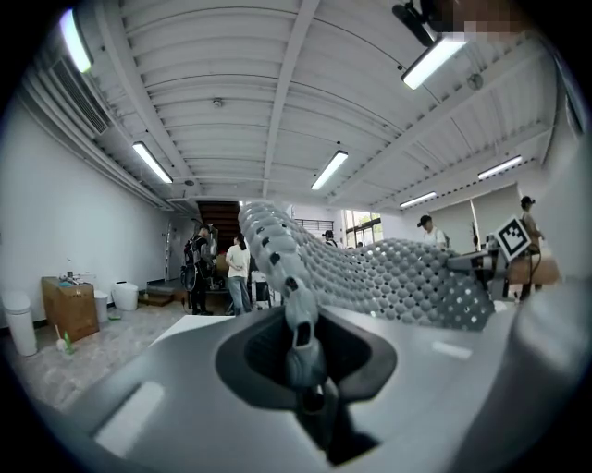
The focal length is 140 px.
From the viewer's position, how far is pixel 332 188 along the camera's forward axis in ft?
12.063

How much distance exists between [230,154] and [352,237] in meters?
5.242

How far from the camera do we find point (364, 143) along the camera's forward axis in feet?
6.516

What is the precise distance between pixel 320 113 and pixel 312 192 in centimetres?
245.4

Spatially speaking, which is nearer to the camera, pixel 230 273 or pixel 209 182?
pixel 230 273

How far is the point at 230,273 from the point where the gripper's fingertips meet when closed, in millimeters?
2596

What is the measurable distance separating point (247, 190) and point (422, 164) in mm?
4254

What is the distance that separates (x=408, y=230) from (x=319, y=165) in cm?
469.0

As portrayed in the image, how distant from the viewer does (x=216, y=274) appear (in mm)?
3013

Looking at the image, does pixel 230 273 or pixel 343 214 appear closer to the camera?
pixel 230 273

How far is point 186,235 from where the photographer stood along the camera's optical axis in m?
4.407

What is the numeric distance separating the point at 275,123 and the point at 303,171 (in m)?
1.468

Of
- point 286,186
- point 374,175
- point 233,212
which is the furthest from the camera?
point 233,212

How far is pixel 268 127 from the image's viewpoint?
1707mm

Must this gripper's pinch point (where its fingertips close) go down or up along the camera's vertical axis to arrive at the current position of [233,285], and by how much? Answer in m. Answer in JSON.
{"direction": "down", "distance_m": 0.834}

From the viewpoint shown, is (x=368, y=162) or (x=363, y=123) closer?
(x=363, y=123)

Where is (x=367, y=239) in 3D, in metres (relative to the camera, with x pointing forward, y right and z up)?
(5.441, 2.799, -0.146)

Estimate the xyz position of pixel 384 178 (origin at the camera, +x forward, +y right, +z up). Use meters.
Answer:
(3.029, 2.101, 1.437)

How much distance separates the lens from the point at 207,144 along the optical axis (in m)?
1.813

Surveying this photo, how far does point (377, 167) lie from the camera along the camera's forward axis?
2.316m

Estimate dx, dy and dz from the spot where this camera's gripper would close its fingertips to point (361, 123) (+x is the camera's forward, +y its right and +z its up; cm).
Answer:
(147.6, 87.2, 168.3)

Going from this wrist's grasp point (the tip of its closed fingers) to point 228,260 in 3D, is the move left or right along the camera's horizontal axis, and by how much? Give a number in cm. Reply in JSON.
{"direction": "left", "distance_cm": 127.1}

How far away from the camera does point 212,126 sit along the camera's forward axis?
4.890 feet

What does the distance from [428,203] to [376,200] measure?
6.954 feet

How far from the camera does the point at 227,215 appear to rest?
4.144 meters

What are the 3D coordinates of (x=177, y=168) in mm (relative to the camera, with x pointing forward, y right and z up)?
(1972, -2314, 1279)

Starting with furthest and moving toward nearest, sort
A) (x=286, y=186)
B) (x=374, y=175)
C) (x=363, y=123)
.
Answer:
(x=286, y=186)
(x=374, y=175)
(x=363, y=123)
